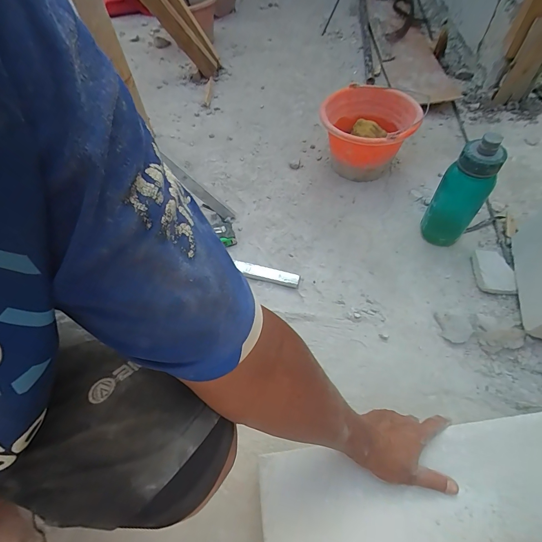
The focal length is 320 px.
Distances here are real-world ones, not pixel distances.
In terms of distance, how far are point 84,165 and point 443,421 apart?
0.534 meters

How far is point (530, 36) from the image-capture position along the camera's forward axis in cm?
99.4

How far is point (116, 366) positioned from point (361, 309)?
1.729 ft

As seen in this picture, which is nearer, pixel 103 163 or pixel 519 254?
pixel 103 163

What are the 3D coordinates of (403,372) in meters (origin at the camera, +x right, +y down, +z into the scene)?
(0.255, 0.194, 0.616)

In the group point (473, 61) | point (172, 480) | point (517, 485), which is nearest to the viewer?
point (172, 480)

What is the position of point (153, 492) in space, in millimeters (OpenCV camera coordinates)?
(-83, 157, 228)

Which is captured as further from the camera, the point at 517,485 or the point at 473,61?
the point at 473,61

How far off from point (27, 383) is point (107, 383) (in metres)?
0.079

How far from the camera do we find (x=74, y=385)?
25.5cm

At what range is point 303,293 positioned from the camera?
0.721 m

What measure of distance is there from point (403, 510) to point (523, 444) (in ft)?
0.647

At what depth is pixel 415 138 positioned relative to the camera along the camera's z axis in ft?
3.378

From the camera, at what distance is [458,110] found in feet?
3.723

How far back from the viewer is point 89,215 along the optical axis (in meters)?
0.141

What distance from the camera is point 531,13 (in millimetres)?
972

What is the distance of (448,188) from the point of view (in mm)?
675

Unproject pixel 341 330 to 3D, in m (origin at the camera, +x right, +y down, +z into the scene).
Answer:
(0.146, 0.123, 0.664)

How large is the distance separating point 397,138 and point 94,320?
791 mm

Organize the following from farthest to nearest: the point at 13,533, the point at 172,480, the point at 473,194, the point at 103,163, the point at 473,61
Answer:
the point at 473,61 → the point at 473,194 → the point at 13,533 → the point at 172,480 → the point at 103,163

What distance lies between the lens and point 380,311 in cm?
68.5

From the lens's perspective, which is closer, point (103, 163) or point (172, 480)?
point (103, 163)

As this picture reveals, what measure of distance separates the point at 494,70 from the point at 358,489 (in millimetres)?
1409
